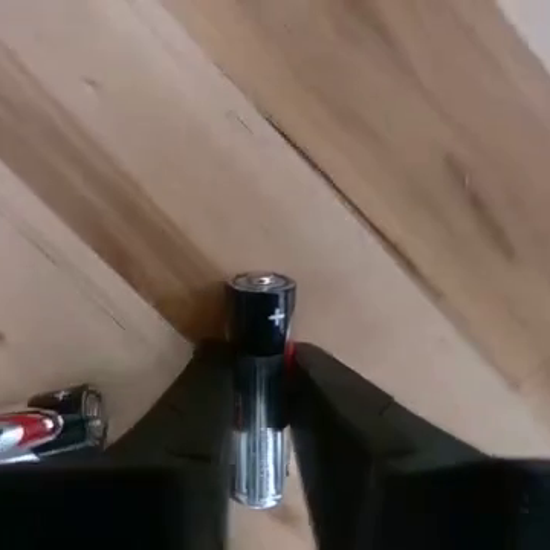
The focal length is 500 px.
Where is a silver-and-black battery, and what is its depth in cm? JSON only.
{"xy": [263, 291], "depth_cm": 9.1}
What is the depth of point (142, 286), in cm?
9.9
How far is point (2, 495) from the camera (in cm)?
3.5
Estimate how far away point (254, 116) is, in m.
0.090
